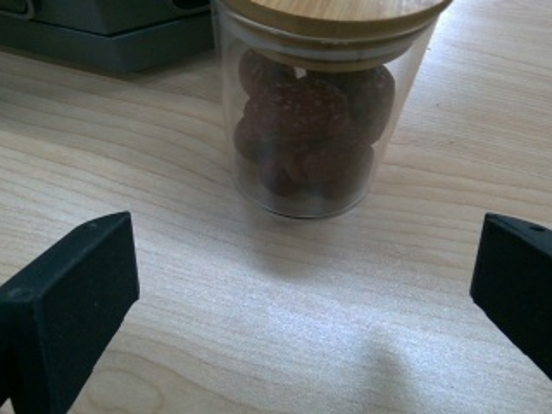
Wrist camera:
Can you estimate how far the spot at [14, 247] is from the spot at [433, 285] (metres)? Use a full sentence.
The vector from the spot at [433, 285] to the spot at [14, 247] has a length of 0.19m.
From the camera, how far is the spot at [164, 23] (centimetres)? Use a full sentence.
The spot at [164, 23] is at a depth of 22cm.
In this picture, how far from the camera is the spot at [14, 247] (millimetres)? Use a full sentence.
In camera coordinates, the spot at [14, 247] has a depth of 169mm.
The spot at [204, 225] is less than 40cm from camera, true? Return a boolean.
True
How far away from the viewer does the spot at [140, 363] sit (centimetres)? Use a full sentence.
The range from the camera to the spot at [140, 363] is 14cm.
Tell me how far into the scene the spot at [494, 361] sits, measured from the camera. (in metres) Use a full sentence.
The camera is separated from the spot at [494, 361] by 0.15m.
